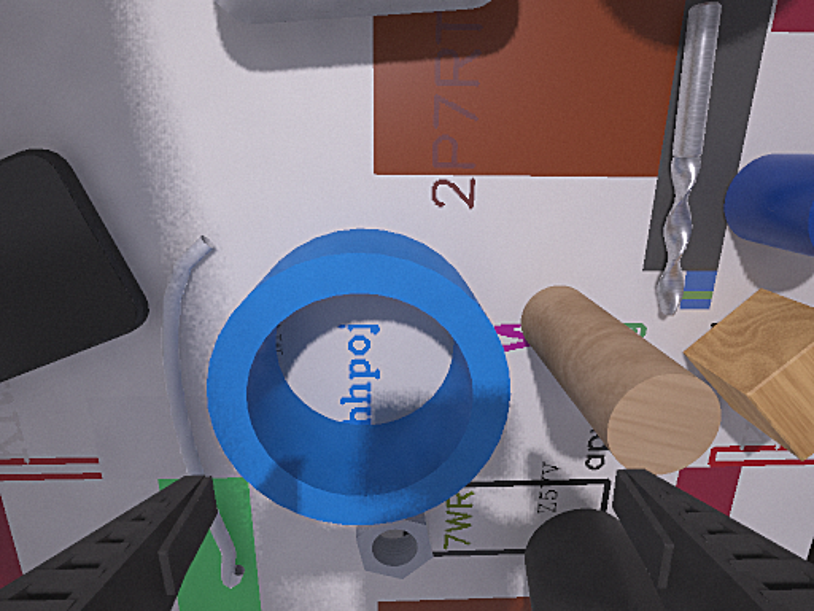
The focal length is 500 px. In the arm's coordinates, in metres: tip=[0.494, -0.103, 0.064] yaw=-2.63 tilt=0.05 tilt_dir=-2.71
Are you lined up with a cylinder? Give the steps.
Cylinder: pixel (622, 382)
Spot straight below the gripper: (396, 309)
Gap right in the image ≈ 0.058 m
Gap up in the image ≈ 0.004 m
Image right, in the arm's axes = (cos(yaw), sin(yaw)) = (cos(-2.63), sin(-2.63)) = (-0.872, -0.490)
Image up, in the arm's axes = (-sin(yaw), cos(yaw)) = (0.490, -0.872)
Move = gap right · image right + gap up · image up = 0.058 · (-0.872, -0.490) + 0.004 · (0.490, -0.872) = (-0.049, -0.032) m
New position = tip + move = (0.494, -0.103) + (-0.049, -0.032) = (0.445, -0.135) m
Length of the move = √((-0.049)² + (-0.032)²) = 0.059 m
Lined up (within 0.02 m)? 0.059 ≥ 0.02, so no
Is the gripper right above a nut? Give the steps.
Nut: pixel (395, 549)
Spot straight below the gripper: (396, 309)
Gap right in the image ≈ -0.003 m
Gap up in the image ≈ -0.118 m
Image right, in the arm's axes = (cos(yaw), sin(yaw)) = (cos(-2.63), sin(-2.63)) = (-0.872, -0.490)
Image up, in the arm's axes = (-sin(yaw), cos(yaw)) = (0.490, -0.872)
Move = gap right · image right + gap up · image up = -0.003 · (-0.872, -0.490) + (-0.118) · (0.490, -0.872) = (-0.055, 0.104) m
New position = tip + move = (0.494, -0.103) + (-0.055, 0.104) = (0.439, 0.001) m
Length of the move = √((-0.055)² + 0.104²) = 0.118 m
Lined up (within 0.02 m)? 0.118 ≥ 0.02, so no
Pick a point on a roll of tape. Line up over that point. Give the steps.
Roll of tape: pixel (342, 454)
Spot straight below the gripper: (396, 309)
Gap right in the image ≈ -0.024 m
Gap up in the image ≈ -0.053 m
Image right, in the arm's axes = (cos(yaw), sin(yaw)) = (cos(-2.63), sin(-2.63)) = (-0.872, -0.490)
Image up, in the arm's axes = (-sin(yaw), cos(yaw)) = (0.490, -0.872)
Move = gap right · image right + gap up · image up = -0.024 · (-0.872, -0.490) + (-0.053) · (0.490, -0.872) = (-0.005, 0.058) m
New position = tip + move = (0.494, -0.103) + (-0.005, 0.058) = (0.489, -0.045) m
Length of the move = √((-0.005)² + 0.058²) = 0.058 m
Already lined up (within 0.02 m)? 0.058 ≥ 0.02, so no
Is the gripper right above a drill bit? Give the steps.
Drill bit: pixel (689, 143)
Spot straight below the gripper: (396, 309)
Gap right in the image ≈ 0.111 m
Gap up in the image ≈ 0.064 m
Image right, in the arm's axes = (cos(yaw), sin(yaw)) = (cos(-2.63), sin(-2.63)) = (-0.872, -0.490)
Image up, in the arm's axes = (-sin(yaw), cos(yaw)) = (0.490, -0.872)
Move = gap right · image right + gap up · image up = 0.111 · (-0.872, -0.490) + 0.064 · (0.490, -0.872) = (-0.065, -0.110) m
New position = tip + move = (0.494, -0.103) + (-0.065, -0.110) = (0.429, -0.213) m
Length of the move = √((-0.065)² + (-0.110)²) = 0.128 m
Lined up (within 0.02 m)? 0.128 ≥ 0.02, so no
